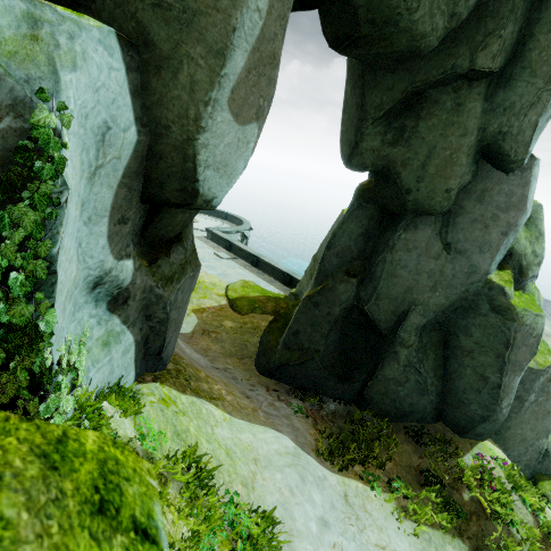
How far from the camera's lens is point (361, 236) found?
1031 cm

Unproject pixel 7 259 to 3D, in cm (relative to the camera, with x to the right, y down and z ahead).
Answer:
(-213, -13, 284)

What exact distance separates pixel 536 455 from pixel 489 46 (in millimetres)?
12891

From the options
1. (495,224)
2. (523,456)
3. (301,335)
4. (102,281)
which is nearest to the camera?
(102,281)

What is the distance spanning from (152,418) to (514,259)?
10.1m

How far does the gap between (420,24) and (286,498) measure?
28.5 feet

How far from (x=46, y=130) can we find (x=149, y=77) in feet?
5.34

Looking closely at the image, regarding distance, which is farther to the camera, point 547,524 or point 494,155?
point 547,524

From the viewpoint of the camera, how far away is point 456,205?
9246 mm

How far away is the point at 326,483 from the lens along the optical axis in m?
8.01

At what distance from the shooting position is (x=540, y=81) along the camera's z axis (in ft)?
25.3

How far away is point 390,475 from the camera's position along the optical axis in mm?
9442

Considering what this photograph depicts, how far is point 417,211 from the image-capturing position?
9211mm

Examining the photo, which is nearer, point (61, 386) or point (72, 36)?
point (72, 36)

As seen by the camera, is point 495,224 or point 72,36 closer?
point 72,36

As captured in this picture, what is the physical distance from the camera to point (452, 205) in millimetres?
9268

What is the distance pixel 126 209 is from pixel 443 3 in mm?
6069

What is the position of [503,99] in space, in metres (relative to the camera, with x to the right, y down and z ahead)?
(4.95, -3.82, 7.98)

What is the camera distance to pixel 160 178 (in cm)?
445

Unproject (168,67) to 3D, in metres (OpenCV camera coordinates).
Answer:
(-1.15, -2.24, 3.88)

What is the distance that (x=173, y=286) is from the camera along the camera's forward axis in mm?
6211

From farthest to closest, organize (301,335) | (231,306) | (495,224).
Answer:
(231,306), (301,335), (495,224)

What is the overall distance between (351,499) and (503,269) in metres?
7.23
